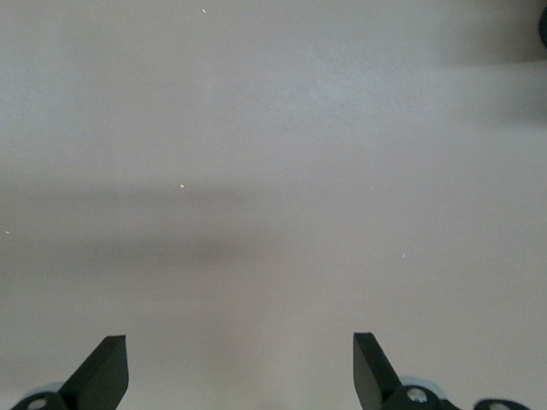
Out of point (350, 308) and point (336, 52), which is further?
point (350, 308)

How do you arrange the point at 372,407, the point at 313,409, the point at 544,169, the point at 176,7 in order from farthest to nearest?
the point at 313,409 → the point at 544,169 → the point at 176,7 → the point at 372,407

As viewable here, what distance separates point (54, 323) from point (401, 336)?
0.623m

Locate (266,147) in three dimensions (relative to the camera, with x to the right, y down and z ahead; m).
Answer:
(-0.011, -0.094, 0.625)

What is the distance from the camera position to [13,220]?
646mm

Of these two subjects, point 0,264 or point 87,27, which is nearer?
point 87,27

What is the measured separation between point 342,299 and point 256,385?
22.8 centimetres

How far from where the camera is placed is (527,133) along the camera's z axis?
0.621m

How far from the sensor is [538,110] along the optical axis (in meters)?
0.614

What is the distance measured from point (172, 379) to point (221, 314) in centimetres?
16.1

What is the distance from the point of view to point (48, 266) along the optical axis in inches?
26.03

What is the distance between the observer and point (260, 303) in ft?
2.214

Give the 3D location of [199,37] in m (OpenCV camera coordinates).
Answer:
(-0.116, -0.262, 0.592)

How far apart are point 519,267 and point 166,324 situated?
2.046 ft

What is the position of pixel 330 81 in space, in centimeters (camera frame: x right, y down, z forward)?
(8.9, -19.5, 60.6)

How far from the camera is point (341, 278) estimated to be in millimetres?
667

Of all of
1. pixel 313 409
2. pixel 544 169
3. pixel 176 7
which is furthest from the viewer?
pixel 313 409

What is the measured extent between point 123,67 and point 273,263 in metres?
0.403

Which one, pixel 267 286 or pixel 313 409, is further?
pixel 313 409

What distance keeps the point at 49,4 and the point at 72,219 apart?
34.3cm

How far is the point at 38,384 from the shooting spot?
70.4 centimetres

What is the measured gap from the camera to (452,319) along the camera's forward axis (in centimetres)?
68.1

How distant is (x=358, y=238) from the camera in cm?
65.3
